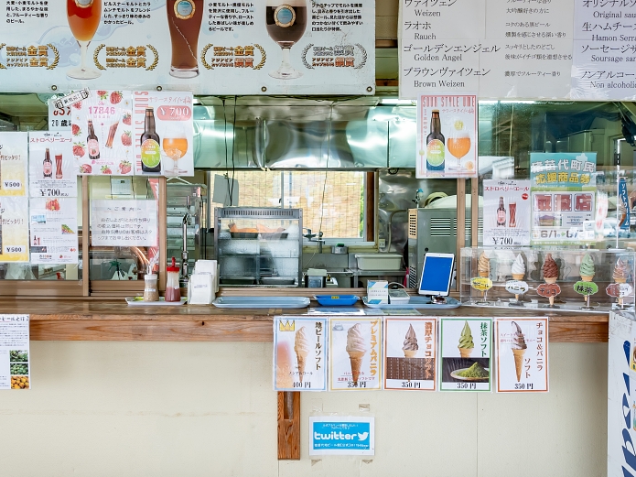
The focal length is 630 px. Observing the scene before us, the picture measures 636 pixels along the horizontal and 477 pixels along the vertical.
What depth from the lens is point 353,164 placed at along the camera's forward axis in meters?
6.23

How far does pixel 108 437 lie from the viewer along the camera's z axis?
12.1 ft

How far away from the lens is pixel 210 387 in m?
3.63

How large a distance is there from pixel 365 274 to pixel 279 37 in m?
2.68

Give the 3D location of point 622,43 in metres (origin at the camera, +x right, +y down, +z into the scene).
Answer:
(1.59, -1.02, 3.11)

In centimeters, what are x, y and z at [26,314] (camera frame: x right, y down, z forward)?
(-143, 36, 325)

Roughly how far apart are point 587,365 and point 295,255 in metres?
2.08

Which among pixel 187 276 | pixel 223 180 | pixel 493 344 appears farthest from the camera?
pixel 223 180

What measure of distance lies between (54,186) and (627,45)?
3.19m

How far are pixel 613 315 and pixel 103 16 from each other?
3.02 meters

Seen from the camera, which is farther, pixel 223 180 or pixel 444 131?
pixel 223 180

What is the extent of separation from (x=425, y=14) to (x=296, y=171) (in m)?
3.33

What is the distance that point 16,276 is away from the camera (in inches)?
147

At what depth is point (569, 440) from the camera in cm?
354

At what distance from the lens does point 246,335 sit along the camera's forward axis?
319cm

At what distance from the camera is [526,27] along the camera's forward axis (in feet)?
10.3

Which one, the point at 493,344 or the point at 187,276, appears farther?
the point at 187,276

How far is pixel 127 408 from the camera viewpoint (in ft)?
12.0

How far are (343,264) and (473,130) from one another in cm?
276

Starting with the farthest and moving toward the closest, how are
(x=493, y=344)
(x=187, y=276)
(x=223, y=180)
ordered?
(x=223, y=180) → (x=187, y=276) → (x=493, y=344)

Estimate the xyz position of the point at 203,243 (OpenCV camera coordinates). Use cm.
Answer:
(-82, 3, 466)

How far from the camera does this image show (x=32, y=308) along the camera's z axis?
3433mm

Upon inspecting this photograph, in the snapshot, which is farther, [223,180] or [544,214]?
[223,180]
